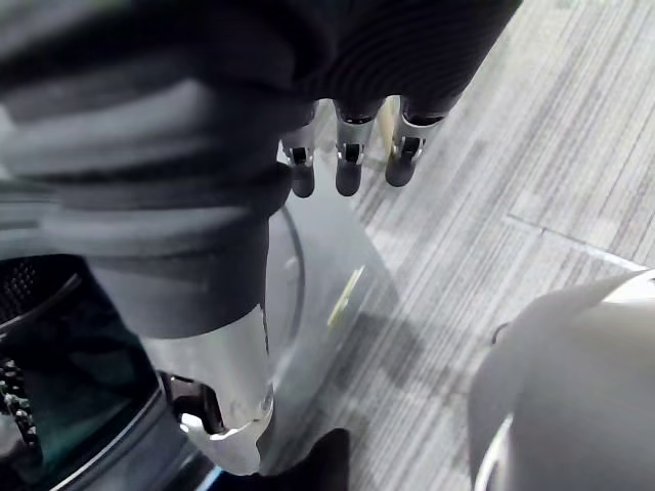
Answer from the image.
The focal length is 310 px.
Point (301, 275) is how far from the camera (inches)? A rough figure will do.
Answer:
14
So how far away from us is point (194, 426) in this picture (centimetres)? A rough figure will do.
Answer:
6
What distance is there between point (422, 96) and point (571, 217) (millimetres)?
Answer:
576
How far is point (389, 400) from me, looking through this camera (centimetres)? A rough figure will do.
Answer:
51
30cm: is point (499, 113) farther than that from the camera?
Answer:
yes
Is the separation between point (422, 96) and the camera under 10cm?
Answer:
yes
